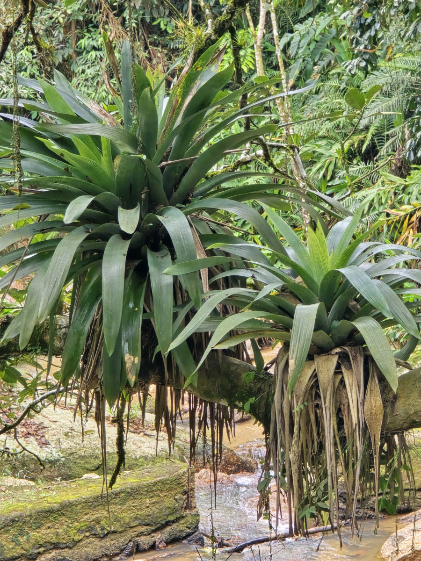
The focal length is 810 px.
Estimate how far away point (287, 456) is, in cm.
208.0
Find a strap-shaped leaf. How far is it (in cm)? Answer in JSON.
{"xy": [113, 289], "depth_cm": 205.6}
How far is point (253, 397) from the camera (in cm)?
228.3
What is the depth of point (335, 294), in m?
2.19
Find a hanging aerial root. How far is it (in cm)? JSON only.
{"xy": [119, 442], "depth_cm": 246.8}
